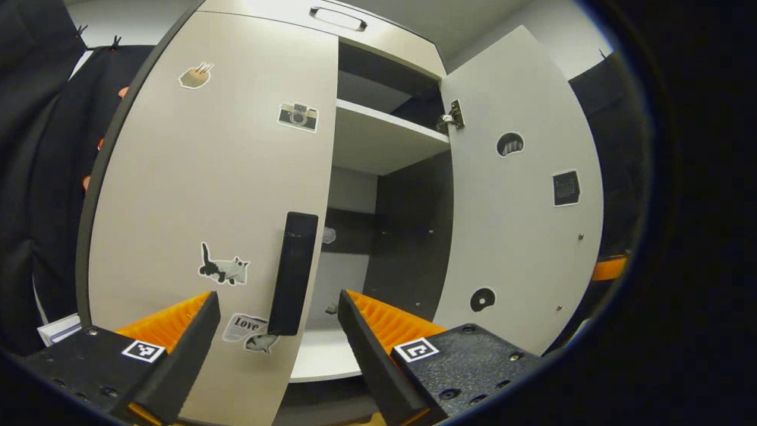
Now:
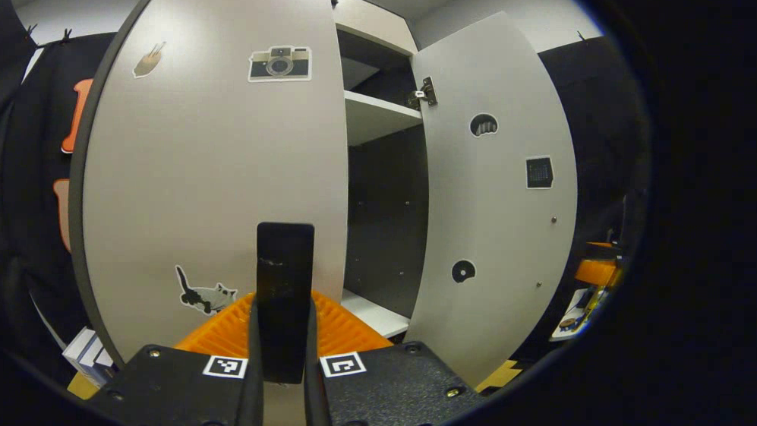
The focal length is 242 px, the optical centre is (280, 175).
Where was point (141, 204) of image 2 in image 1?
[188, 193]
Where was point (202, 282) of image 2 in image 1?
[220, 256]
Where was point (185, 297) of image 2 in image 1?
[203, 268]
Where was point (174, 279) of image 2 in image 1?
[195, 253]
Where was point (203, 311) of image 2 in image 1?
[217, 281]
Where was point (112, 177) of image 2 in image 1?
[170, 172]
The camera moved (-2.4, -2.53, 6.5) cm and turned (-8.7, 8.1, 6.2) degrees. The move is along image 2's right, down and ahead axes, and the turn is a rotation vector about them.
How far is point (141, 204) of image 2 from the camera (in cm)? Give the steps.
In image 1: (188, 193)
Lens distortion: too large to triangulate
Estimated depth ~ 15.1 cm
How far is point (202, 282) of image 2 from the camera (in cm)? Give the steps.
In image 1: (220, 256)
Lens distortion: too large to triangulate
Estimated depth ~ 15.6 cm
